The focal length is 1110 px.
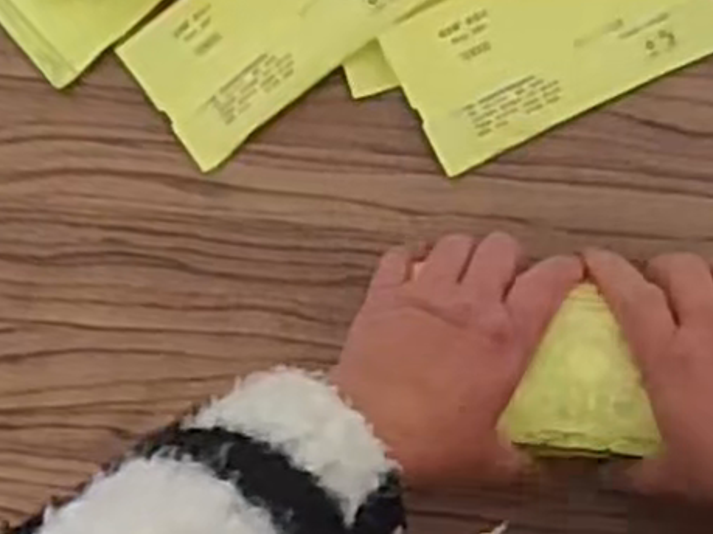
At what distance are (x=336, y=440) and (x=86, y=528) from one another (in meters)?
0.096

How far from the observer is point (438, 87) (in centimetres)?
59.6

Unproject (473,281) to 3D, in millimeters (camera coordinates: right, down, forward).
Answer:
(56, 7, 528)

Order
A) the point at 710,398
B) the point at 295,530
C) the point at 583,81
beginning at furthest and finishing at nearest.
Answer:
the point at 583,81
the point at 710,398
the point at 295,530

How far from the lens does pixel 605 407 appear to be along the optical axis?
1.701 feet

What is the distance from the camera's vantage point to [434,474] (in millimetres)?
486

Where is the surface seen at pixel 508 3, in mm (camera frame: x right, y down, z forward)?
(82, -142, 591)

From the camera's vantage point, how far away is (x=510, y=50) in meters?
0.591

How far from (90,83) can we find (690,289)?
1.150 ft

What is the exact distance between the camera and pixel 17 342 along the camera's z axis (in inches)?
25.25

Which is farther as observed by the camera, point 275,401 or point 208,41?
point 208,41

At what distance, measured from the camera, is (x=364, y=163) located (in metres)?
0.604

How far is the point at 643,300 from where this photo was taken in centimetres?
51.9

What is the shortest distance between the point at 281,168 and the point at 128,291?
0.108m

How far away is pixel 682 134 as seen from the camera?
582mm

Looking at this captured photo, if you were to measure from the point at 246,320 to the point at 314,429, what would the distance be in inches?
6.98

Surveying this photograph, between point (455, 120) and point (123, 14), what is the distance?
196 millimetres

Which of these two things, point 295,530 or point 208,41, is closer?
point 295,530

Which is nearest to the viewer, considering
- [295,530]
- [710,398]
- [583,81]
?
[295,530]

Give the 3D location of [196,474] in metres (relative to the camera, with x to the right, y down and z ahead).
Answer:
(-0.058, 0.076, 0.420)

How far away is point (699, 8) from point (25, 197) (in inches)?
15.25

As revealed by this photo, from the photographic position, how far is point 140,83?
634 mm
